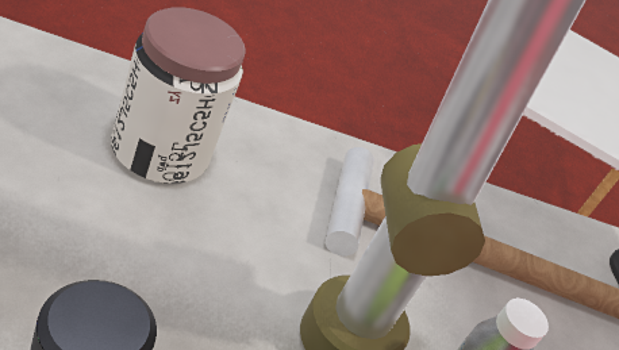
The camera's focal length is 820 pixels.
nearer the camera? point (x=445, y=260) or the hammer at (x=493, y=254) Point (x=445, y=260).
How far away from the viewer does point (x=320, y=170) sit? 72.2 centimeters.
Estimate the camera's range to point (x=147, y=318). 38.9 centimeters.
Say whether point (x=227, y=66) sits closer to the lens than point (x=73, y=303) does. No.
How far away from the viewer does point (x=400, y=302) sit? 53.3 centimeters.
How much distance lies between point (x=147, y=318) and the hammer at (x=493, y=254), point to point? 37.7 centimeters.
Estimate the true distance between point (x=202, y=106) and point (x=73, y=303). 23.7 centimeters.
